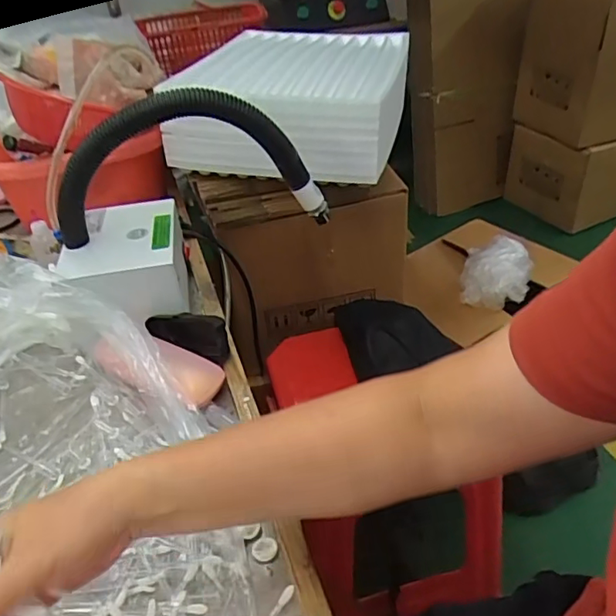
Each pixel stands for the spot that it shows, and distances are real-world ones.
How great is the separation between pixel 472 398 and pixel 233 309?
62.0 cm

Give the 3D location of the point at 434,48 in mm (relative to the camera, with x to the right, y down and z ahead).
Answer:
(354, -725, 1540)

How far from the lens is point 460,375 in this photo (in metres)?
0.358

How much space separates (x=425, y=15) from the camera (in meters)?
1.436

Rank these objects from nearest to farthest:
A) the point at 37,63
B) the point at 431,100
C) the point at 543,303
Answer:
the point at 543,303 < the point at 37,63 < the point at 431,100

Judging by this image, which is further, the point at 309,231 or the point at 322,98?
the point at 309,231

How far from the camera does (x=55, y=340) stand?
1.982 ft

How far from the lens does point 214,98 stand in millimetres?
571

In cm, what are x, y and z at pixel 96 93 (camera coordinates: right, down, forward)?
(-29.8, -30.3, 77.8)

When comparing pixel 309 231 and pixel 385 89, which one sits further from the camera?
pixel 309 231

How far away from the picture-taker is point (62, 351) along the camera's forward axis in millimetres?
616

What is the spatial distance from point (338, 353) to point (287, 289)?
0.146 metres

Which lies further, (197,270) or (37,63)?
(37,63)

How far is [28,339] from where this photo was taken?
59.9 centimetres

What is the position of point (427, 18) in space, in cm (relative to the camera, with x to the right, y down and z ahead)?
(31.3, -76.2, 145.0)

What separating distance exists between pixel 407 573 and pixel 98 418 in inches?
21.86

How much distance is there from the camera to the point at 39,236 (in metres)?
0.733

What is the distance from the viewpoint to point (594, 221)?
1.886 m

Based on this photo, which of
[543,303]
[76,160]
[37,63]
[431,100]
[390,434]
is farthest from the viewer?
[431,100]

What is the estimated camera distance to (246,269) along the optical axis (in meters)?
0.866

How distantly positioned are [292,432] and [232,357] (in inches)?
8.74

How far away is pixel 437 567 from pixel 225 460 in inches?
25.16

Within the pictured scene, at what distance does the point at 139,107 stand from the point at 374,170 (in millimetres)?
312
